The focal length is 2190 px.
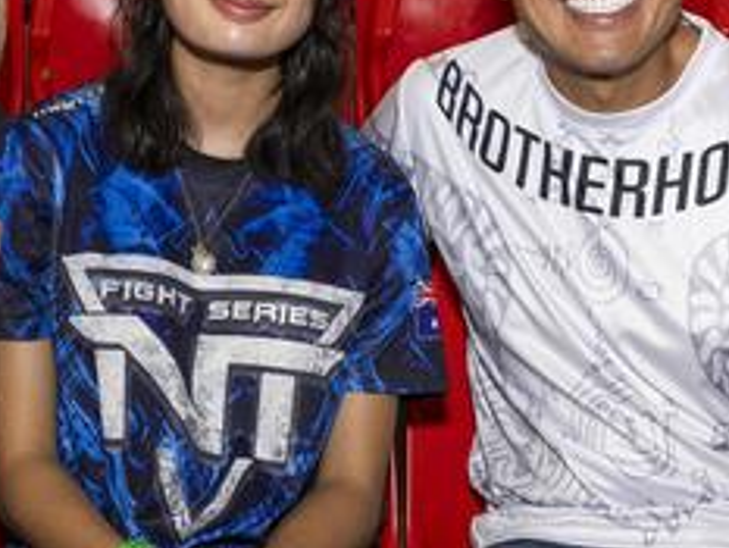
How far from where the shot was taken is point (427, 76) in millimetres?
2036

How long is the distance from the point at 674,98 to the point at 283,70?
0.34 meters

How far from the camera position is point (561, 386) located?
190cm

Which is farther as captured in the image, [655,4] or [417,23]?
[417,23]

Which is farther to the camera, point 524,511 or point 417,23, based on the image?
point 417,23

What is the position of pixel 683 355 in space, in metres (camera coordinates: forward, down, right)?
(1.91, 0.07, 0.27)

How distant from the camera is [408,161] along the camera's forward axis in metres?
2.01

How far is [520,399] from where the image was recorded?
6.34ft

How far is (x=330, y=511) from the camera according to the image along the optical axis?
181 centimetres

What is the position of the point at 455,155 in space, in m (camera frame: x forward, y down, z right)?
(1.97, -0.11, 0.08)

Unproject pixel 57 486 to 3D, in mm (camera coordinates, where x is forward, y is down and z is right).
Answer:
(1766, 173, -249)

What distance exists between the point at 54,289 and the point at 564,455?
46 cm

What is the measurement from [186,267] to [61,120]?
0.17 metres

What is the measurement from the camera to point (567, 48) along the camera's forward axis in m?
1.89

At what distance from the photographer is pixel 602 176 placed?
1.92 m

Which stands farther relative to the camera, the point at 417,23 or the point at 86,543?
the point at 417,23

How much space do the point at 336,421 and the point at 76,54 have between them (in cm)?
79

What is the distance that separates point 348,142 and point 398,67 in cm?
50

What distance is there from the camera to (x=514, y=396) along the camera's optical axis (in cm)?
194

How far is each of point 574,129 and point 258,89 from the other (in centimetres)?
28

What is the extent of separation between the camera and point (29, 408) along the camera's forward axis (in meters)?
1.80
